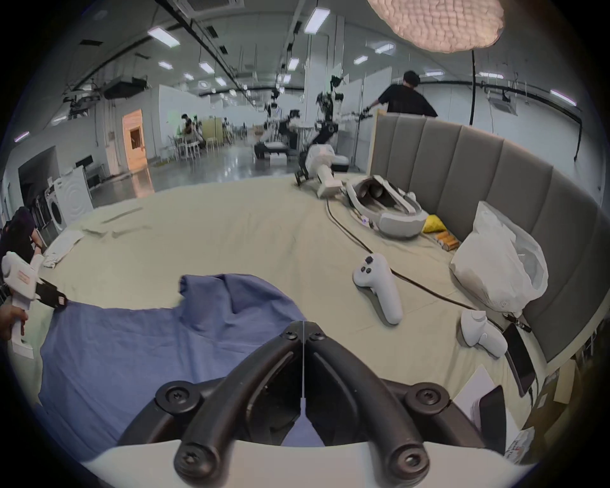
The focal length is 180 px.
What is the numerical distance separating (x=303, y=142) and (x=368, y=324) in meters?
4.305

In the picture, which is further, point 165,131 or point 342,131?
point 165,131

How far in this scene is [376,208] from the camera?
1.758 ft

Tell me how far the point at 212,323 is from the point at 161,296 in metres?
0.124

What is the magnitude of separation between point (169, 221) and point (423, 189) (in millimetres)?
862

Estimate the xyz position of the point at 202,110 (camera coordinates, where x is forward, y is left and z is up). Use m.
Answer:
(4.388, 3.534, 4.579)

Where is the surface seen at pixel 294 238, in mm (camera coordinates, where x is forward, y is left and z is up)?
(402, 23, 14)

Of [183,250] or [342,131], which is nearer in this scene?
[183,250]

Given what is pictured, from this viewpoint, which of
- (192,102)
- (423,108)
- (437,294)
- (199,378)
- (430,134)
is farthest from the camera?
(192,102)

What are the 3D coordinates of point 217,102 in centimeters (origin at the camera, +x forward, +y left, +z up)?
(440.8, 301.3, 485.8)

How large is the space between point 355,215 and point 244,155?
4.338 metres

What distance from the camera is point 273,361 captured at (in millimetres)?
68

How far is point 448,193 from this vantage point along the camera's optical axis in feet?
1.462

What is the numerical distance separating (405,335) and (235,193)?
652 mm

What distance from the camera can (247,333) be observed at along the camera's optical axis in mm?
219

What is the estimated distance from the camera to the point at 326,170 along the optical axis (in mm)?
607

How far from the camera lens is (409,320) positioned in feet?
0.792

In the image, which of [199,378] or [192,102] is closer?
[199,378]

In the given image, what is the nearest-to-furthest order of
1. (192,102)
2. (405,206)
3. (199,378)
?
(199,378), (405,206), (192,102)

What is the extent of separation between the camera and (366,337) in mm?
223

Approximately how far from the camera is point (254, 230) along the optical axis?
1.371 ft

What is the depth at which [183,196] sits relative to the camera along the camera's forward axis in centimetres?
60.3

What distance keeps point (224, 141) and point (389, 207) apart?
662.0 cm
